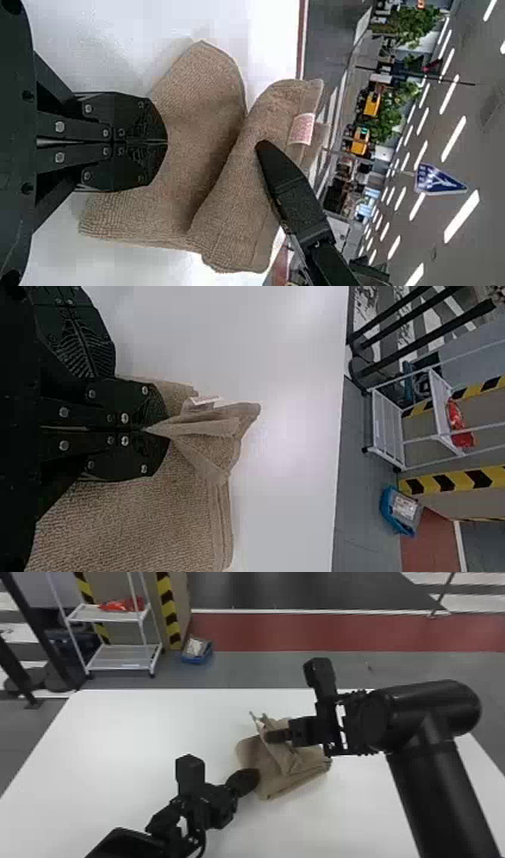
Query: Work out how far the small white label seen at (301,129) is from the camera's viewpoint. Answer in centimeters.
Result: Relative to the camera, the small white label seen at (301,129) sits at a depth of 24 cm.
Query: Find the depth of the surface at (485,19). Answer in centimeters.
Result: Relative to the camera, the surface at (485,19) sits at a depth of 637 cm.
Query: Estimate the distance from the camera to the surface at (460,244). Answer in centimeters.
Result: The surface at (460,244) is at a depth of 425 cm.
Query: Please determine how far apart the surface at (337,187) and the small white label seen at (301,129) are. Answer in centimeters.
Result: Measured in 3D, the distance from the surface at (337,187) to the small white label seen at (301,129) is 978 cm.
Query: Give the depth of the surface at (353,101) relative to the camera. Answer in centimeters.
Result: As far as I can tell, the surface at (353,101) is 841 cm from the camera.
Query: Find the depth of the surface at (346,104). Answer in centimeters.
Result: The distance between the lens and the surface at (346,104) is 720 cm.
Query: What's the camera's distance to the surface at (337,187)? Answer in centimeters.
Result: Measured from the camera, the surface at (337,187) is 938 cm away.
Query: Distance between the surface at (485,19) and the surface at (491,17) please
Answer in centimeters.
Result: The Euclidean distance from the surface at (485,19) to the surface at (491,17) measures 35 cm.
